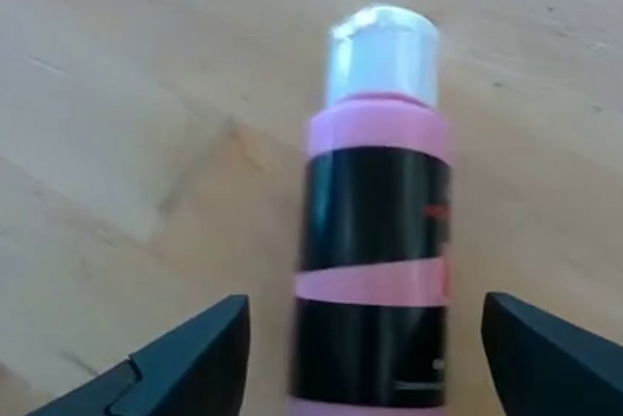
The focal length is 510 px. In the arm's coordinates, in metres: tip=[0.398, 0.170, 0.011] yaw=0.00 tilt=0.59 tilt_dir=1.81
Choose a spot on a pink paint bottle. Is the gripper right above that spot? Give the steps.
Pink paint bottle: pixel (366, 407)
Spot straight below the gripper: (379, 317)
Offset right in the image ~ -0.002 m
Offset up in the image ~ -0.016 m
Image right, in the arm's axes = (cos(yaw), sin(yaw)) = (cos(0.00), sin(0.00)) = (1.000, 0.000)
Image up, in the arm's axes = (-sin(yaw), cos(yaw)) = (0.000, 1.000)
Move = offset right * image right + offset up * image up = -0.002 * (1.000, 0.000) + (-0.016) * (0.000, 1.000) = (-0.002, -0.016) m
New position = tip + move = (0.398, 0.170) + (-0.002, -0.016) = (0.396, 0.154) m
Distance to move = sqrt((-0.002)**2 + (-0.016)**2) = 0.016 m
Lined up (within 0.02 m)? 0.016 < 0.02, so yes
